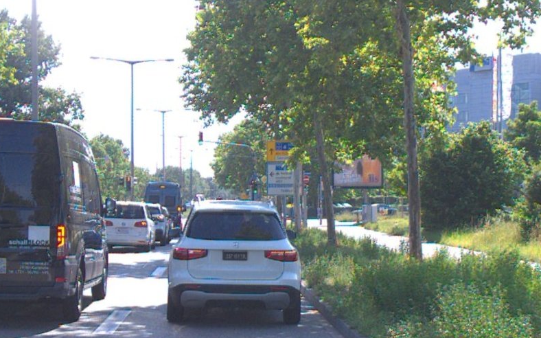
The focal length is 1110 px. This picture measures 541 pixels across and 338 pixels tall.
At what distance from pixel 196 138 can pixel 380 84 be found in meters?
36.6

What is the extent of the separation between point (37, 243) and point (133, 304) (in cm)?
420

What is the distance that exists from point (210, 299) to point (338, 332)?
66.7 inches

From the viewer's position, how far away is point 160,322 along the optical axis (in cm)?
1490

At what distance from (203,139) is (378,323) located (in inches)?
2279

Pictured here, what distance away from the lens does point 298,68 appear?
32.5 meters

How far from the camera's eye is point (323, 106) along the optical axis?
34124 millimetres

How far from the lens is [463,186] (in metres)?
52.0

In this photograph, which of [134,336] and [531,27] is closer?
[134,336]

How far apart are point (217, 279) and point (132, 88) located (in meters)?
56.6

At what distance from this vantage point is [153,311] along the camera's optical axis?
16597 mm

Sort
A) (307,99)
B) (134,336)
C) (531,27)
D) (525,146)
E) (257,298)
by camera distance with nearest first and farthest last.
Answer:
(134,336) → (257,298) → (531,27) → (307,99) → (525,146)

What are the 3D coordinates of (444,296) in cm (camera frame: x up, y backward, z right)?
(-120, -1098, 172)

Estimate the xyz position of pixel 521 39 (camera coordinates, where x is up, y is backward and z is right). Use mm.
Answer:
(2566, -23328, 5241)

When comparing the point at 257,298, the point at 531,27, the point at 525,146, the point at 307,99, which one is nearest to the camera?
the point at 257,298

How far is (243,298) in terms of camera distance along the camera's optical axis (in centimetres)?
1422

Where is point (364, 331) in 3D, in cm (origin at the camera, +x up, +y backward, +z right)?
(-178, -1271, 108)

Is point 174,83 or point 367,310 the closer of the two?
point 367,310

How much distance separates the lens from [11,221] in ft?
44.9

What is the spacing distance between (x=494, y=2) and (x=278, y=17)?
430 inches

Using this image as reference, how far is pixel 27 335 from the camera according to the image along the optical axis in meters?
13.3

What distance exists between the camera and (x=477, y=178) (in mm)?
50898

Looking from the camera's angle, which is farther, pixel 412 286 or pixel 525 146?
pixel 525 146
